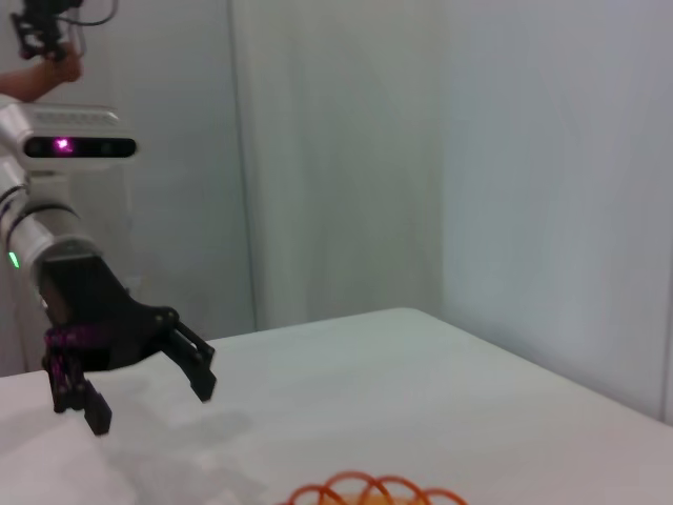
Operator: Judging from the image, how far is the spot at (x=497, y=84) from the spot at (x=213, y=20), in m? Use a full sentence.
Robot: Between the spot at (x=497, y=84) and the spot at (x=213, y=20), the distance is 1.28 metres.
Operator: Which has more distance from the camera: the spot at (x=204, y=33) or the spot at (x=292, y=156)? Use a full sentence.
Robot: Of the spot at (x=292, y=156) and the spot at (x=204, y=33), the one sitting further away is the spot at (x=204, y=33).
Operator: Tell me which of the spot at (x=239, y=220) and the spot at (x=497, y=84) is more distant from the lens. Use a full sentence.
Robot: For the spot at (x=239, y=220) versus the spot at (x=497, y=84), the deeper object is the spot at (x=239, y=220).
Operator: Depth of the spot at (x=36, y=343) from the viewer, in m? Use a full sentence.
Robot: The z-distance from the camera to the spot at (x=36, y=343) is 1.73 metres.
Operator: Depth ordering question: the spot at (x=213, y=20) in front of the spot at (x=488, y=251) relative to the camera? Reply YES or NO.
Robot: NO
